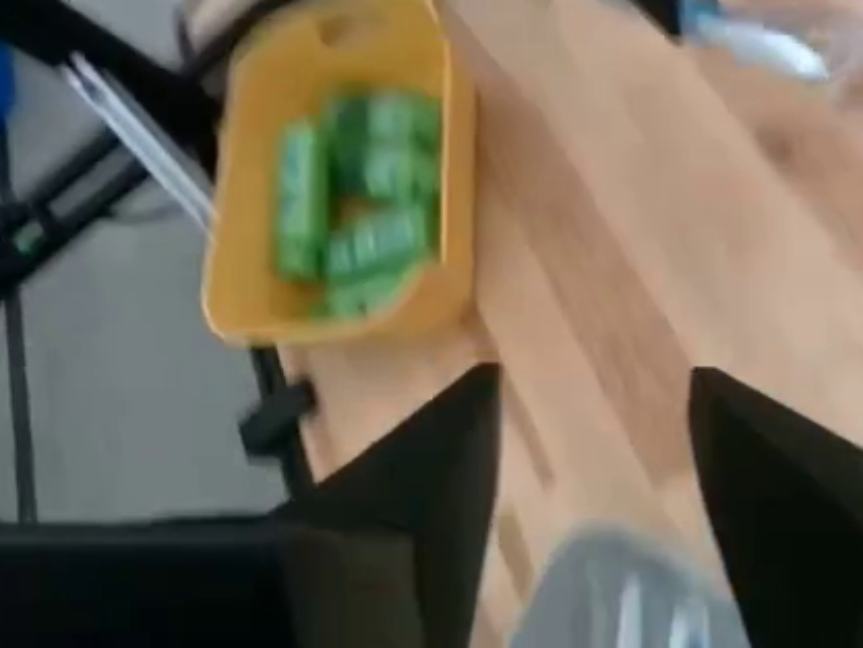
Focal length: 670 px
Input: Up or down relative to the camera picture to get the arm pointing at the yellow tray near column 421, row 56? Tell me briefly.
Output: Go up to aim at the yellow tray.
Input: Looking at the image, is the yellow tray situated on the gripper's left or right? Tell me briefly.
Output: For the yellow tray, it's left.
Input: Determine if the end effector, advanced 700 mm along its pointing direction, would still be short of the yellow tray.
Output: no
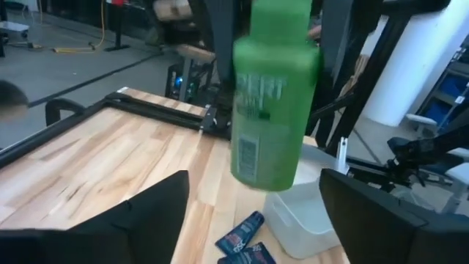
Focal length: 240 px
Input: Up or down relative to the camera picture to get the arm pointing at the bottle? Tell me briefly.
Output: Go up to aim at the bottle.
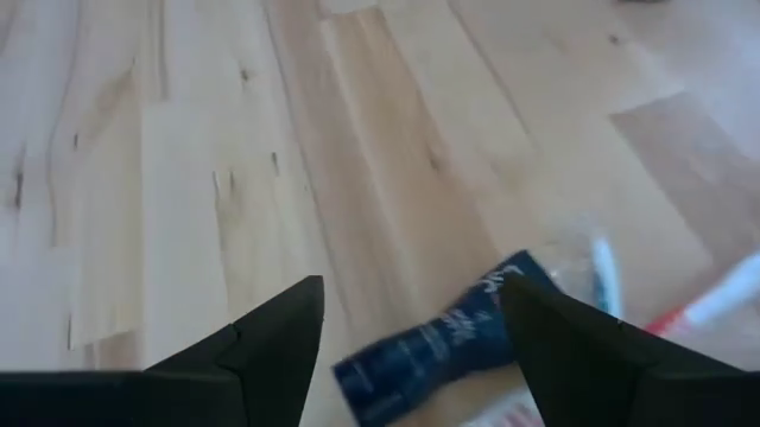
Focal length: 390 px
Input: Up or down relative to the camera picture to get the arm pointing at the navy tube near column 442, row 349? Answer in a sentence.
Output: Go down to aim at the navy tube near column 442, row 349.
